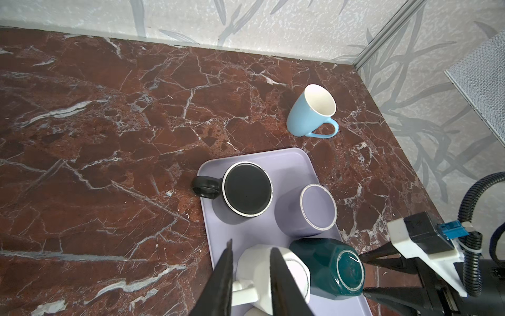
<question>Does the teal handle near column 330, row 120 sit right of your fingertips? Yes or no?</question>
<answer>yes</answer>
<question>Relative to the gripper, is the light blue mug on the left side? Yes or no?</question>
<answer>no</answer>
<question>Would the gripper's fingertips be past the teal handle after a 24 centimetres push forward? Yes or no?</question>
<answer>no</answer>
